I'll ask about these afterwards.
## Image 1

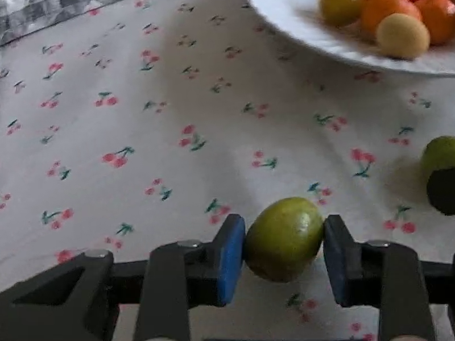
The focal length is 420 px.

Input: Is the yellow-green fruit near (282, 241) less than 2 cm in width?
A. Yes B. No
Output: B
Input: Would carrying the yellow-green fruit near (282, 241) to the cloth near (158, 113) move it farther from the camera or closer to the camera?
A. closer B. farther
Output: B
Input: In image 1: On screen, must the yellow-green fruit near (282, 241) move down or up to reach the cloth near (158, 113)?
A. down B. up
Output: B
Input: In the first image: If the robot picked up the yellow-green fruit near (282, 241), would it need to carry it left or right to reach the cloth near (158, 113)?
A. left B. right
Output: A
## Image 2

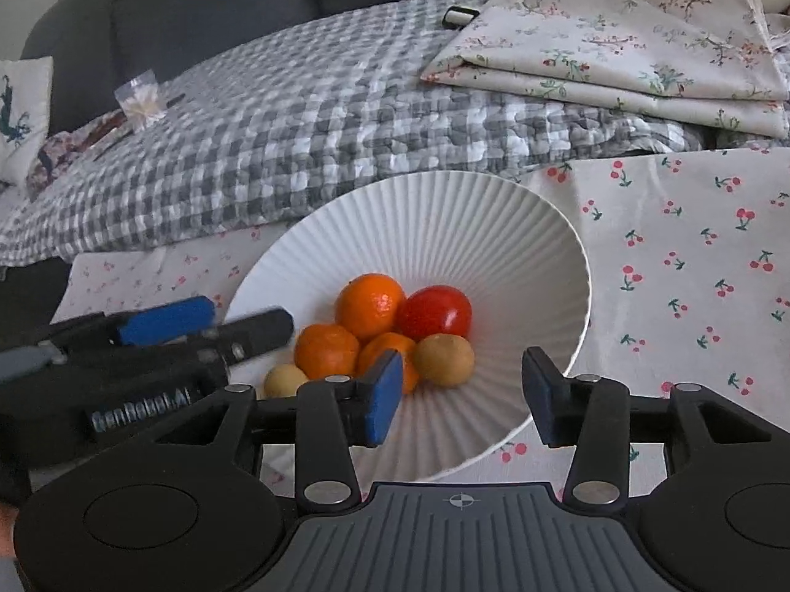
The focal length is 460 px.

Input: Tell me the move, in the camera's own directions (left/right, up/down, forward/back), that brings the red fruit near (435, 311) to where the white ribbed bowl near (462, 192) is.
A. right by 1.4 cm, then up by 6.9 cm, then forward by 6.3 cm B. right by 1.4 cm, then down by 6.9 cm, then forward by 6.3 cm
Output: A
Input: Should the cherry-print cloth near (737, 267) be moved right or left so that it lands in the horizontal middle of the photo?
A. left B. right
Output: A
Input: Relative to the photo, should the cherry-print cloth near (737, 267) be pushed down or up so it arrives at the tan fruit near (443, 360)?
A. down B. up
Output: A
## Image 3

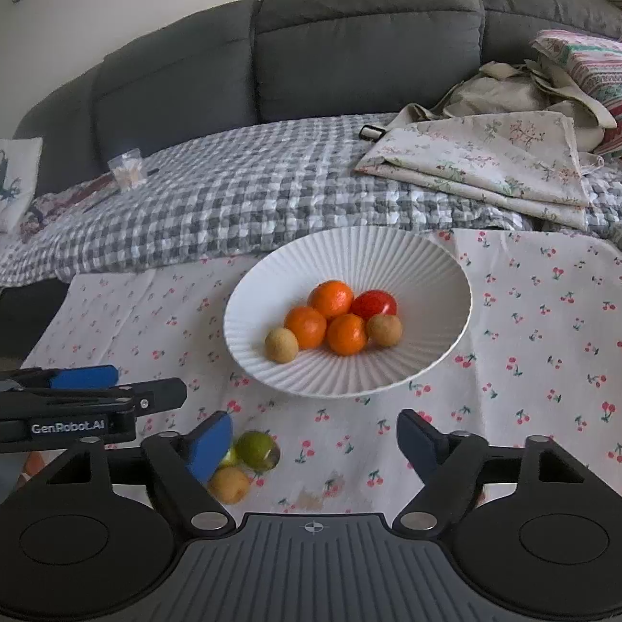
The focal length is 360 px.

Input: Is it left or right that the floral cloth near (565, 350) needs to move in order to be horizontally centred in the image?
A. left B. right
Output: A
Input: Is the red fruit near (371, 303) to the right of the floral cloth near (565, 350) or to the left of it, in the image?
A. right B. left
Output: B
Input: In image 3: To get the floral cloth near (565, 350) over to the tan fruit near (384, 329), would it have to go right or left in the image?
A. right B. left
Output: B
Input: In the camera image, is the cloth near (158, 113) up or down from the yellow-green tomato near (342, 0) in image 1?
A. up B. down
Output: B
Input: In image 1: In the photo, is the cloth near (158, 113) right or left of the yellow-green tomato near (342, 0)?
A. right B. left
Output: B
